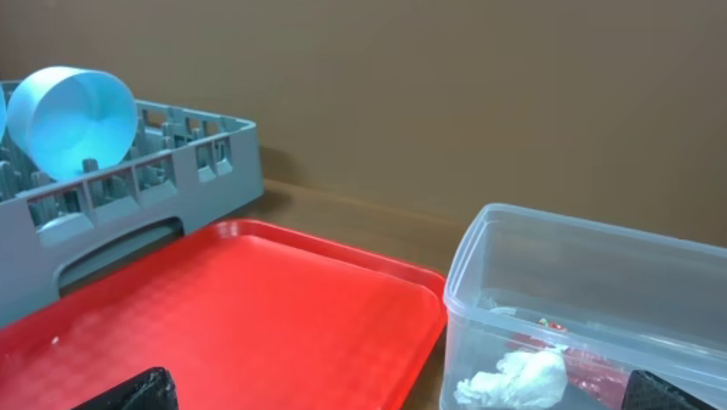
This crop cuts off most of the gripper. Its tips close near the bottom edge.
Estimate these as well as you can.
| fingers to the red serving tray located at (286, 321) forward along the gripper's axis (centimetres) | 25.7 |
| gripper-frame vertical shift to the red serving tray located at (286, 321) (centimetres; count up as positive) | -17.5 |
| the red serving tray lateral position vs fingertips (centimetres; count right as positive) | -9.9 |
